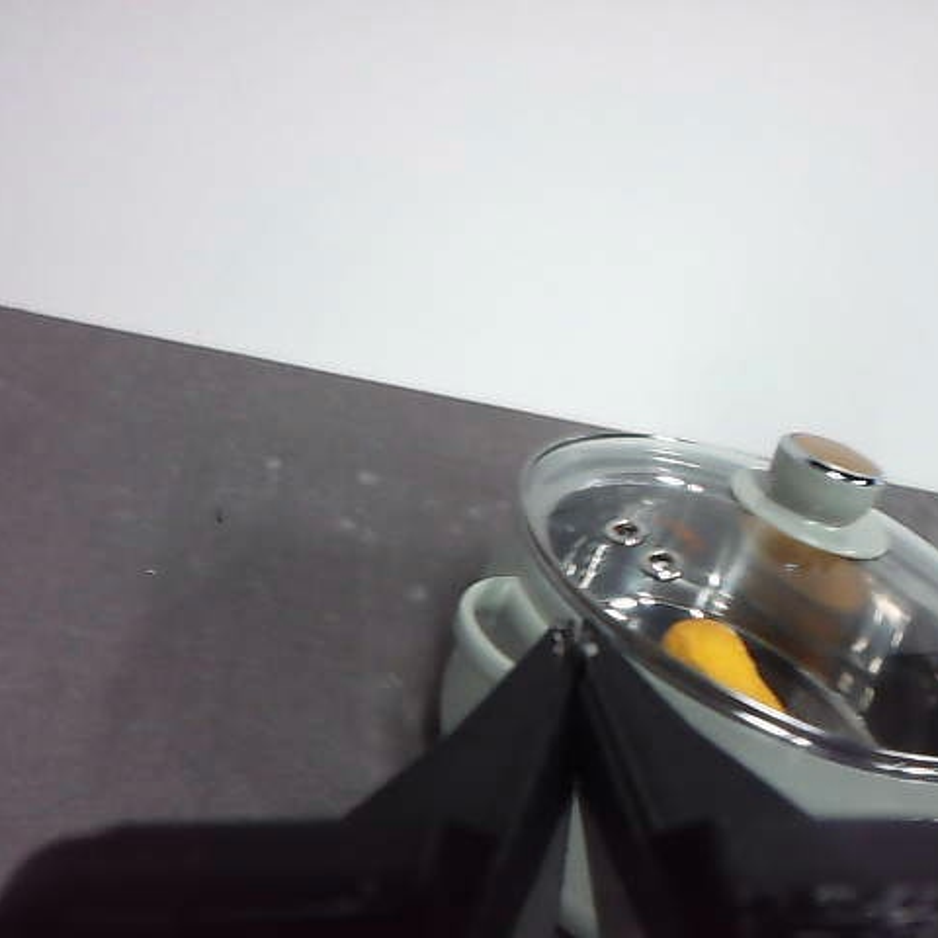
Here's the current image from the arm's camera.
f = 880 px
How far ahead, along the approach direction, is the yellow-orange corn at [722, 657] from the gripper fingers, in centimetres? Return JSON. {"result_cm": 22.6}
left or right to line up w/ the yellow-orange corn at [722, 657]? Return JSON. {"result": "right"}
